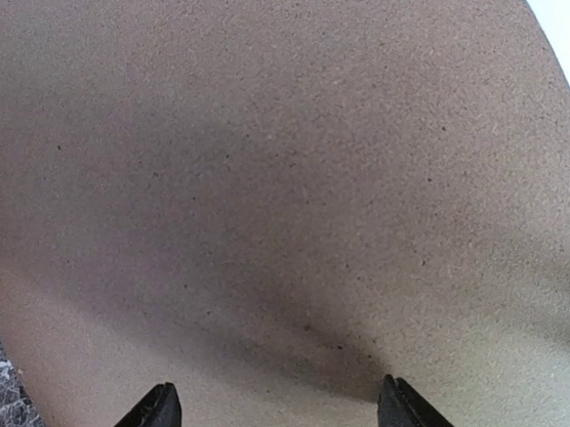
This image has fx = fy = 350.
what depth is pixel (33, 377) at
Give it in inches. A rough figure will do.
Roughly 6 in from the viewpoint.

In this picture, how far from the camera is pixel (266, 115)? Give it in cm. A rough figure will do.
Approximately 10 cm.

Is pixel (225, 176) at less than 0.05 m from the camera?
No.

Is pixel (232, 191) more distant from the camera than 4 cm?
Yes.

